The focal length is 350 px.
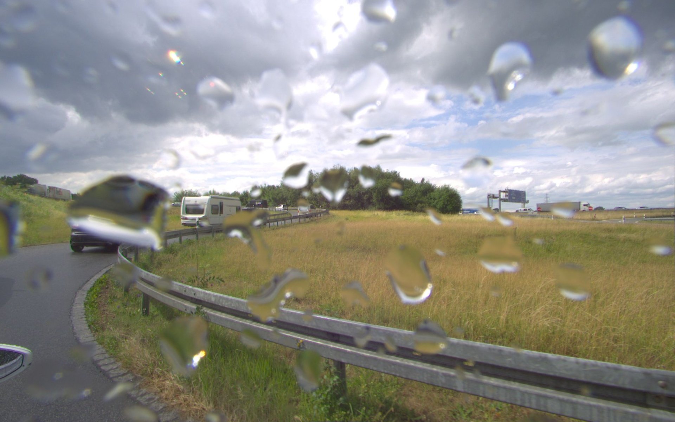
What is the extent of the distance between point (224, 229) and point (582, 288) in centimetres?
1960

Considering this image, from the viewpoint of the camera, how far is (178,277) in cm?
903

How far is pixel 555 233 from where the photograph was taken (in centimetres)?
2471

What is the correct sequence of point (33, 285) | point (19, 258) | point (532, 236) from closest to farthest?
point (33, 285) → point (19, 258) → point (532, 236)

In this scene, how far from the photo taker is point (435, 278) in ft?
33.9

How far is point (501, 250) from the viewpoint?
19.7m

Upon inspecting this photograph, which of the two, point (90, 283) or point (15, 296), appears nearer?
point (15, 296)

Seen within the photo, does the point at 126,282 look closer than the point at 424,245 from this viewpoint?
Yes

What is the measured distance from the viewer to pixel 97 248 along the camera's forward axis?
47.6 ft

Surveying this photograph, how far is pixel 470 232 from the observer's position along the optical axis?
2619cm

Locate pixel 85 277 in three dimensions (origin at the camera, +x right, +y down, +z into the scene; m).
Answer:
(-6.26, 1.42, 8.56)

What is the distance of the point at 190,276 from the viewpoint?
30.0 feet

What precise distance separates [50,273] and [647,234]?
33733 mm

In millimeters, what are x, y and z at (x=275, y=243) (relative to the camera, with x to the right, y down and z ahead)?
(-3309, 1334, 18135)

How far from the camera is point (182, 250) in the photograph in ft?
42.5

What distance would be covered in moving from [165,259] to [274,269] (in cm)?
416

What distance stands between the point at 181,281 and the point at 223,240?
11.2 m

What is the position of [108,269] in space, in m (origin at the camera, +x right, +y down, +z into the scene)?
(-6.47, 1.42, 9.75)

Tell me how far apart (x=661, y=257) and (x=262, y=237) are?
2020cm

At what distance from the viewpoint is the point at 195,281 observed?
28.4 feet

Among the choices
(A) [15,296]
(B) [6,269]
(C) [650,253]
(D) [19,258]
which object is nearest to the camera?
(A) [15,296]

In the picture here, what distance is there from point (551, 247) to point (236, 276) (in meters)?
17.6

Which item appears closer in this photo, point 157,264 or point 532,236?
point 157,264
